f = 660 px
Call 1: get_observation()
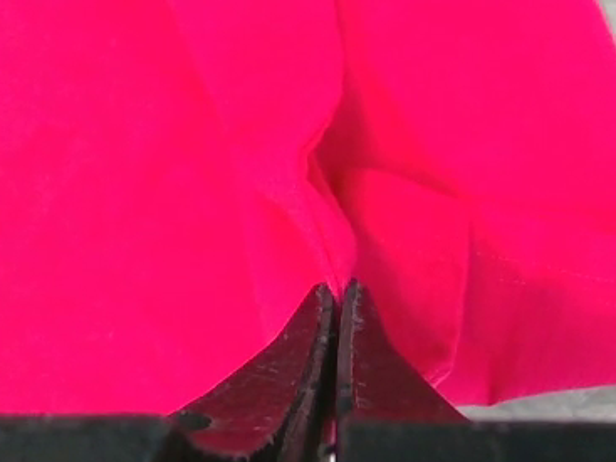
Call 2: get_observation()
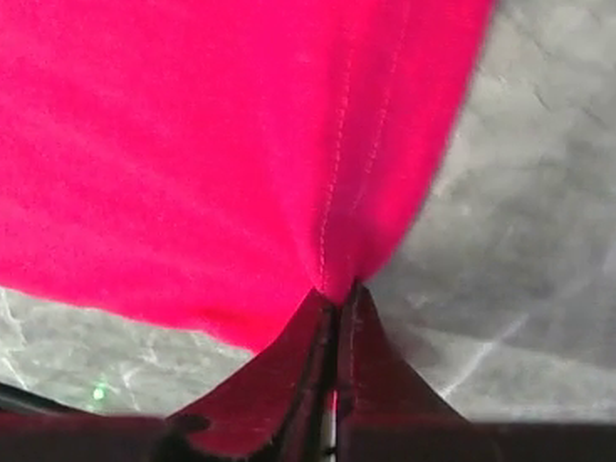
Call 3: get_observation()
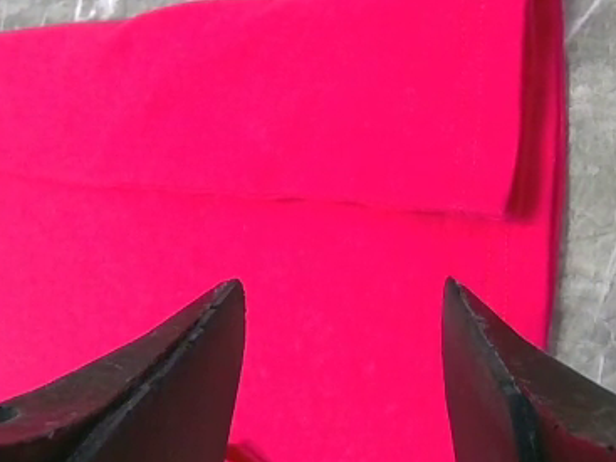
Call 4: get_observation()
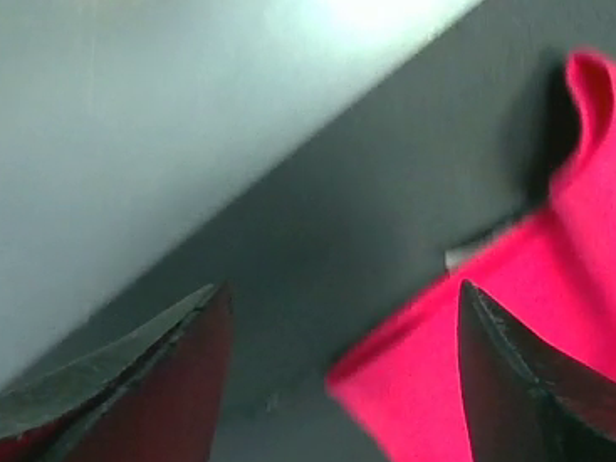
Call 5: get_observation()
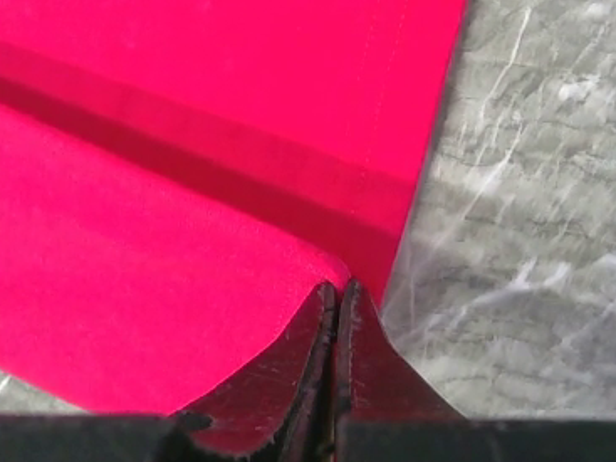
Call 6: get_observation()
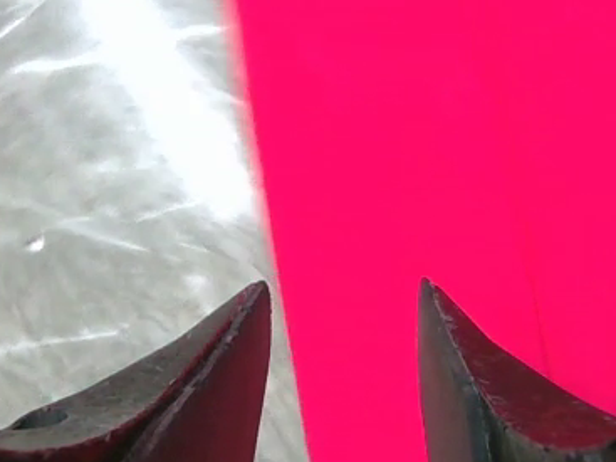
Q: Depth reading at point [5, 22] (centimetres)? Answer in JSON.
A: {"value_cm": 31.9}
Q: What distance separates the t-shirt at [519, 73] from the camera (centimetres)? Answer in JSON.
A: {"value_cm": 26.4}
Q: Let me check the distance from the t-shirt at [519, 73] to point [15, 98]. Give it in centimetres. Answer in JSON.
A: {"value_cm": 22.9}
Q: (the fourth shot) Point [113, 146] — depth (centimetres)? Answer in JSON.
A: {"value_cm": 18.8}
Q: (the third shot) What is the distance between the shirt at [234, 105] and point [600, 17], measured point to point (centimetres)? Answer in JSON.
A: {"value_cm": 14.7}
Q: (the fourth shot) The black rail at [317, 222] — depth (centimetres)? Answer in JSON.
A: {"value_cm": 18.9}
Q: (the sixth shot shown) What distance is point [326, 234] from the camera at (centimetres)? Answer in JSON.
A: {"value_cm": 28.1}
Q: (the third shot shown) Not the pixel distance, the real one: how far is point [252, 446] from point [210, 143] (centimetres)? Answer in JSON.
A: {"value_cm": 13.2}
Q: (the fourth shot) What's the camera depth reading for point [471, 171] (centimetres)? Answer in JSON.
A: {"value_cm": 18.2}
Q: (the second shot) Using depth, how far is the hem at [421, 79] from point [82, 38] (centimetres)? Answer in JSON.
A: {"value_cm": 6.4}
